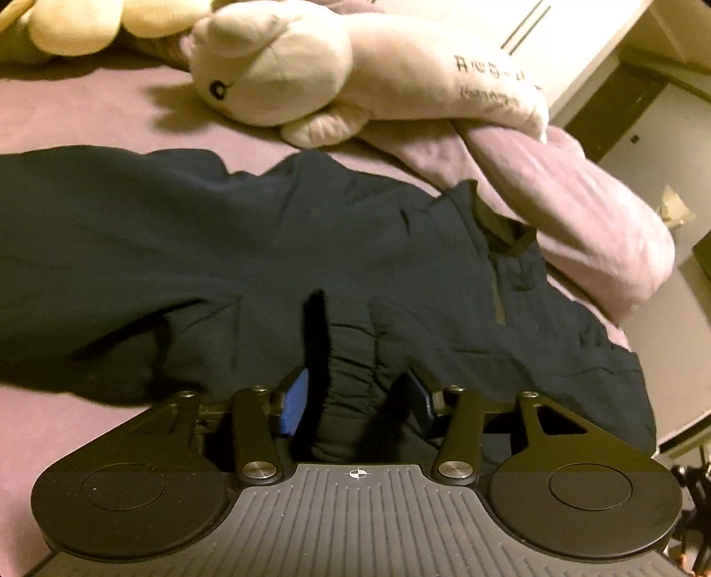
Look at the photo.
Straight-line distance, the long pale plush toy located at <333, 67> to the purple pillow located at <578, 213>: 42.6cm.
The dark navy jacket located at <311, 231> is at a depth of 20.8cm.
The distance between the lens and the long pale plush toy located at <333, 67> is 29.4cm.
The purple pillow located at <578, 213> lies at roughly 44.0cm from the camera.
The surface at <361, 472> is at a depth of 6.3cm.
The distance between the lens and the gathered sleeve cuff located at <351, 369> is 13.6cm.
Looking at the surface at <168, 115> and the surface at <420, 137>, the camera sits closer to the surface at <168, 115>.
